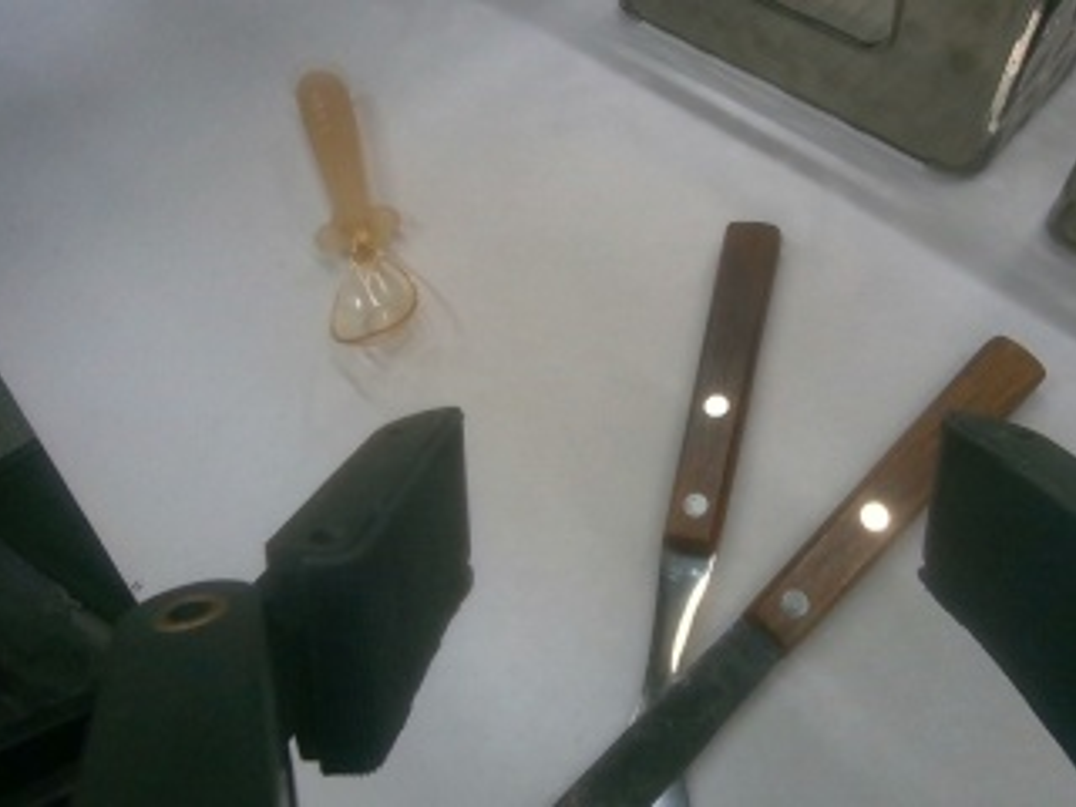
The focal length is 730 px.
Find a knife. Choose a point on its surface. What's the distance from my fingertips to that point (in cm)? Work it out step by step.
Where the fingertips would meet: at (688, 446), depth ≈ 11.2 cm
Knife: at (643, 761), depth ≈ 15.4 cm
Ahead = object depth − fingertip depth = 15.4 − 11.2 = 4.2 cm
Right of the fingertips ≈ -0.6 cm
Down from the fingertips ≈ 6.9 cm
Distance = √(ahead² + right² + down²) = √(4.2² + (-0.6)² + 6.9²) = 8.1 cm
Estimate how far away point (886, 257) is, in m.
0.212
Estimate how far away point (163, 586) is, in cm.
19.3
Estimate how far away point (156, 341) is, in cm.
23.1
